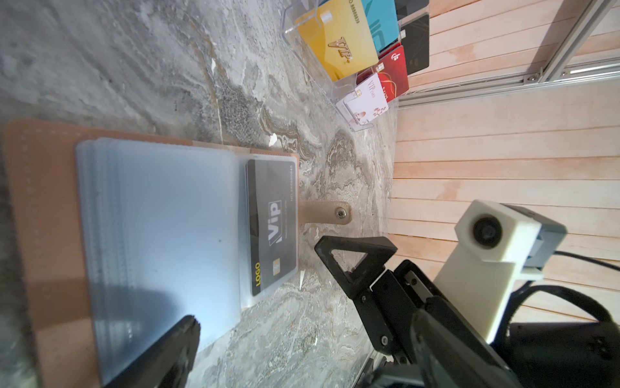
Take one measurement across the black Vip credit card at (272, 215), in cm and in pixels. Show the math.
True span ≈ 8.6 cm
Edges: (271, 160), (275, 281)
Apparent span = √((275 - 271)² + (281 - 160)²) = 121 px
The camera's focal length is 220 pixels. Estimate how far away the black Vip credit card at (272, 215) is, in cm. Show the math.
Distance from the camera = focal length · true span / apparent span = 220 · 8.6 / 121 = 15.6 cm
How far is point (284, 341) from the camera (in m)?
0.204
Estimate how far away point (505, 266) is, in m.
0.138
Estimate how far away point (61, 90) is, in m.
0.075
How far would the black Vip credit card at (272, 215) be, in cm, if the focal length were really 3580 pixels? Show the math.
Distance from the camera = focal length · true span / apparent span = 3580 · 8.6 / 121 = 254.4 cm
